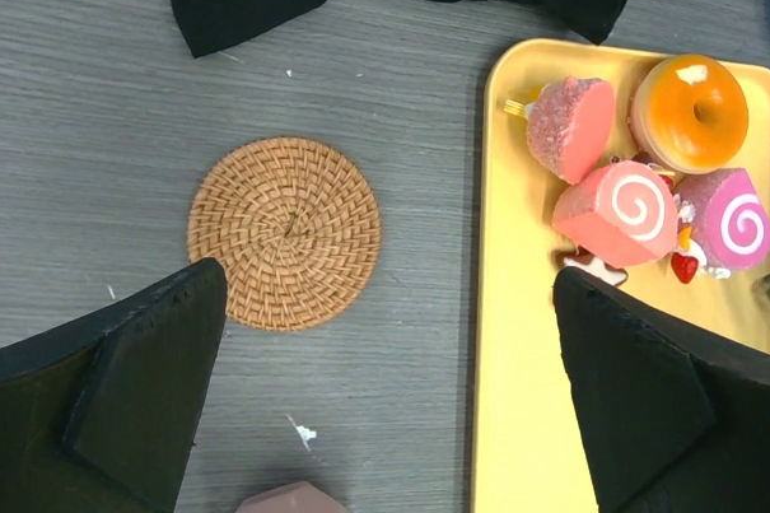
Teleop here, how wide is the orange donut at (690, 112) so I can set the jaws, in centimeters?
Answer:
Looks like 6.7cm.
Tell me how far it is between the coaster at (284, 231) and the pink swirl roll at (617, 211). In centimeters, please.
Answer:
Around 17.1cm.
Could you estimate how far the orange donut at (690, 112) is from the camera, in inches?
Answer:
12.1in from the camera.
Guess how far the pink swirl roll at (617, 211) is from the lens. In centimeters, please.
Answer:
28.4cm from the camera.
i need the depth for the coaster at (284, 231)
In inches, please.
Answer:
About 10.9in from the camera.
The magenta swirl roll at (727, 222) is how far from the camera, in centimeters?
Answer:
It's roughly 31.1cm from the lens.
